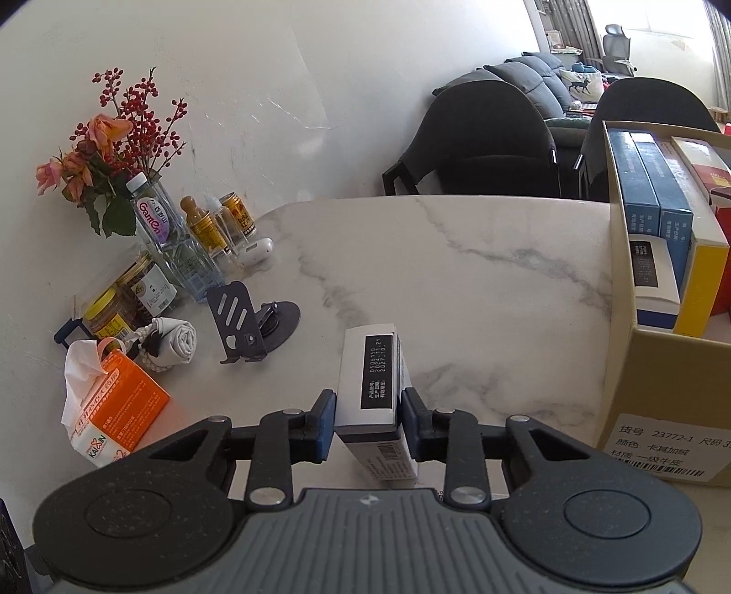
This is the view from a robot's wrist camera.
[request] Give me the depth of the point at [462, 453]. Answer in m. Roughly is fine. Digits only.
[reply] 0.07
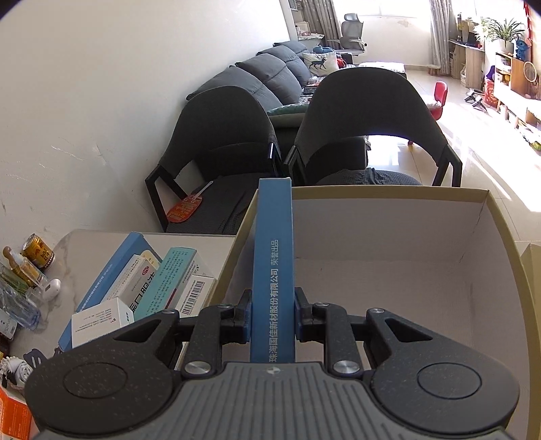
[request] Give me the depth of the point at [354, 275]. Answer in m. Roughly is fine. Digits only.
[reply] 0.28
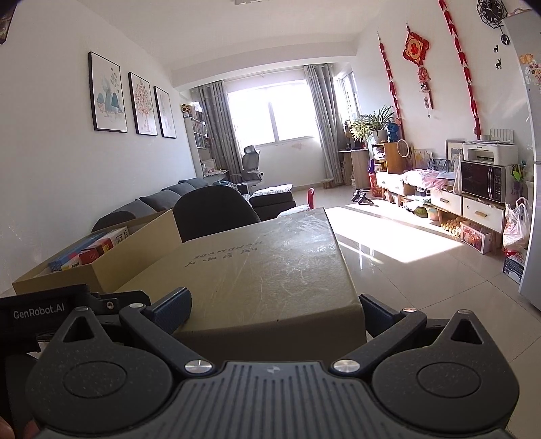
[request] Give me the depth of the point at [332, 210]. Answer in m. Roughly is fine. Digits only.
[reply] 3.27
